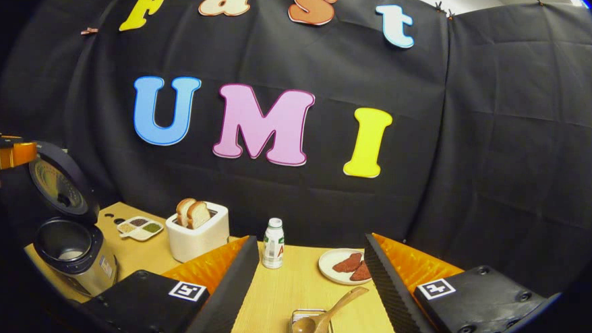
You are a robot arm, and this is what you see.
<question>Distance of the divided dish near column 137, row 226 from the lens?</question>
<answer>63.1 cm</answer>
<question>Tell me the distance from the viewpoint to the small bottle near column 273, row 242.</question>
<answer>57.4 cm</answer>
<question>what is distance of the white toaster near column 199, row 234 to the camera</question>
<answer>51.2 cm</answer>
